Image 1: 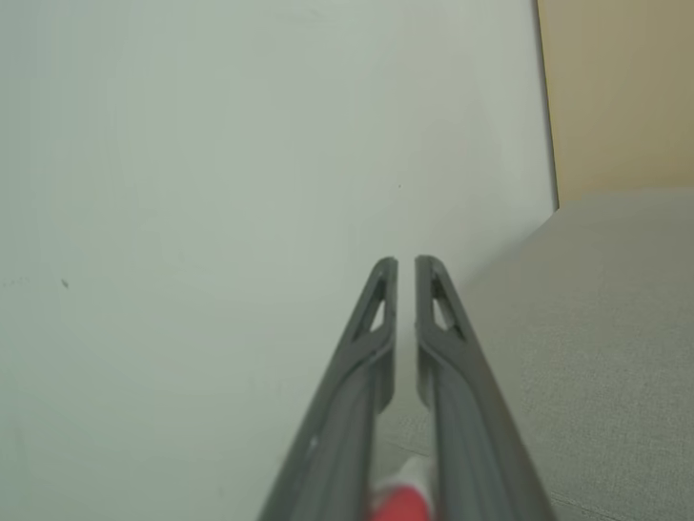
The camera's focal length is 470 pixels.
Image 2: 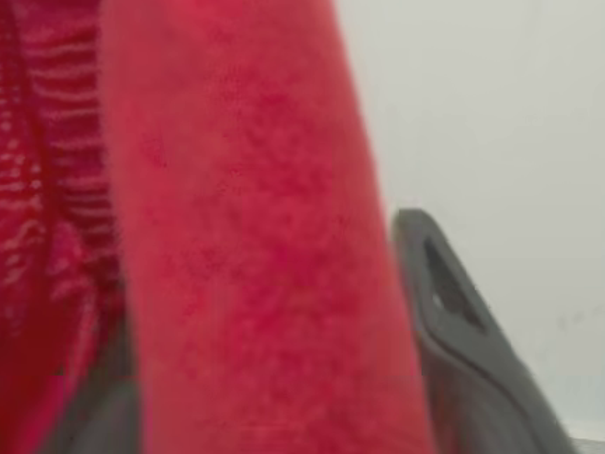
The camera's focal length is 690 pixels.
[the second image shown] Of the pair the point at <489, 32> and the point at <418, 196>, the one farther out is the point at <418, 196>.
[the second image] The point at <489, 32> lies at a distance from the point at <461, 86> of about 0.048 m.
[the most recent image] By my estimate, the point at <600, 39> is 0.491 m from the camera.
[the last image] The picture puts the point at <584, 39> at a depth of 0.495 m.
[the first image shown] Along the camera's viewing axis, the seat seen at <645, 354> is 0.529 m out.
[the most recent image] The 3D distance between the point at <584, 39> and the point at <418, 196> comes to 0.191 m.
